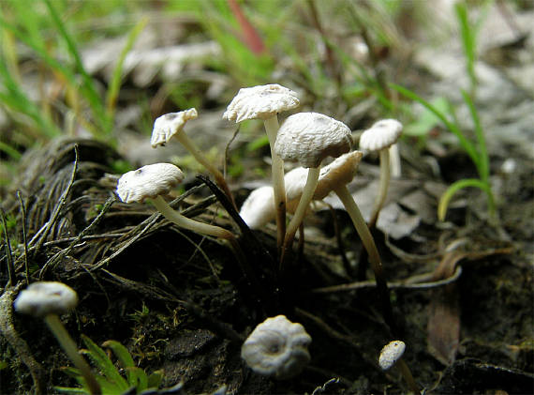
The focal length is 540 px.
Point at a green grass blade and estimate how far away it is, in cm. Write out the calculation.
Pixel: (119, 70)
Edge pixels: (108, 127), (143, 18)
Span in the image = sqrt((143 - 108)^2 + (127 - 18)^2) = 114 px
Actual span ≈ 4.3 cm
Depth = focal length * actual span / span in the image = 540 * 4.3 / 114 = 20.4 cm
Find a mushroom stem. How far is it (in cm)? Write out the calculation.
Pixel: (369, 250)
Edge pixels: (343, 185), (395, 331)
Span in the image = sqrt((395 - 343)^2 + (331 - 185)^2) = 155 px
Actual span ≈ 3.3 cm
Depth = focal length * actual span / span in the image = 540 * 3.3 / 155 = 11.5 cm
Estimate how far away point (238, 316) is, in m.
0.118
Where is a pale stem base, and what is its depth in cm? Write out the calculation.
Pixel: (277, 179)
Edge pixels: (272, 116), (281, 246)
Span in the image = sqrt((281 - 272)^2 + (246 - 116)^2) = 130 px
Actual span ≈ 2.7 cm
Depth = focal length * actual span / span in the image = 540 * 2.7 / 130 = 11.2 cm
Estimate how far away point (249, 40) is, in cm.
21.8
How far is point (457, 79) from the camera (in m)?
0.220
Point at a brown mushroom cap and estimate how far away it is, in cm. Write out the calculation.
Pixel: (312, 139)
Edge pixels: (274, 144), (350, 136)
Span in the image = sqrt((350 - 274)^2 + (144 - 136)^2) = 76 px
Actual span ≈ 1.4 cm
Depth = focal length * actual span / span in the image = 540 * 1.4 / 76 = 9.9 cm
